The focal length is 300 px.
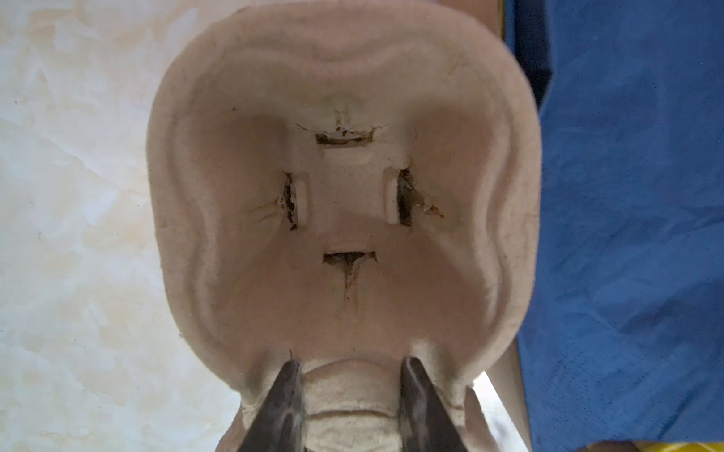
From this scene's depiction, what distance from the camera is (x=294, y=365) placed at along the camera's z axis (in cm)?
8.9

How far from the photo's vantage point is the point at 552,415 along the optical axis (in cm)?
11.9

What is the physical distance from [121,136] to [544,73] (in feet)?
0.585

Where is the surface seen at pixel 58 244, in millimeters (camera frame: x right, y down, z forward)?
(-163, 9, 154)

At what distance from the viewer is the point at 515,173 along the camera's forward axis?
81 millimetres

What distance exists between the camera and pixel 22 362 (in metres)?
0.173

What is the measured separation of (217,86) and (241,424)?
0.329ft

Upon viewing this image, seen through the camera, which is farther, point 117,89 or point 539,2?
point 117,89

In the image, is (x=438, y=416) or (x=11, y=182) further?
(x=11, y=182)

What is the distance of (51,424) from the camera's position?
186 millimetres

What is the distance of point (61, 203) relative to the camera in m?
0.148

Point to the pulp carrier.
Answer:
(345, 213)

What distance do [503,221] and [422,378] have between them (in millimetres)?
46

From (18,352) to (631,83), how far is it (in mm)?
321

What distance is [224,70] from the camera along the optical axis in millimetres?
73

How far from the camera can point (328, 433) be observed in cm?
9.1

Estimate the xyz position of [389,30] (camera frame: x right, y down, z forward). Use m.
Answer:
(0.007, -0.044, 0.070)
